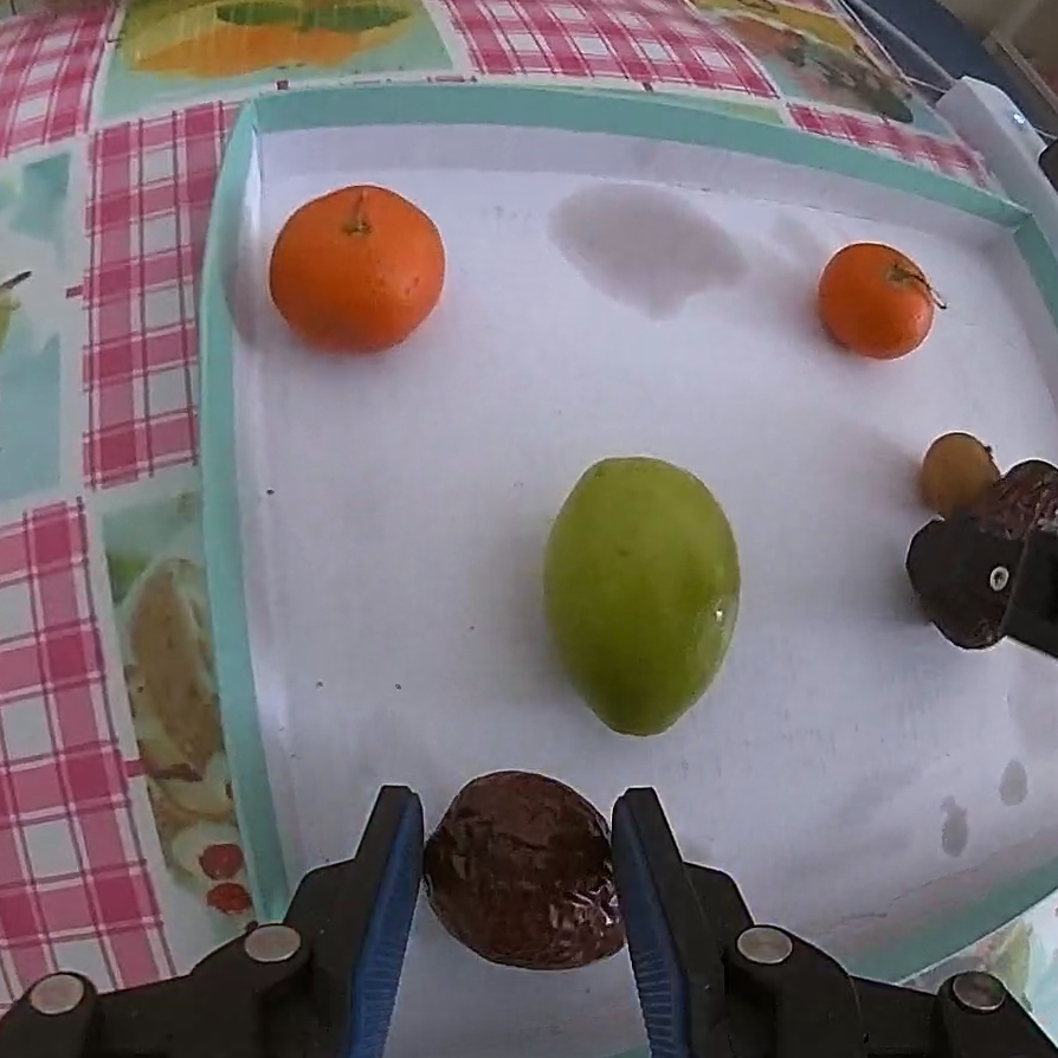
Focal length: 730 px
> Could a parallel gripper set to 9 cm close around the green fruit at pixel <644, 559>?
yes
> In the real world, how long is the green fruit at pixel <644, 559>?
5.3 cm
> What's the range from the camera to the green fruit at pixel <644, 559>?
12.8 cm
> The dark wrinkled fruit at pixel <518, 869> vs the white tray at pixel <380, 501>, which is nearer the lens?
the dark wrinkled fruit
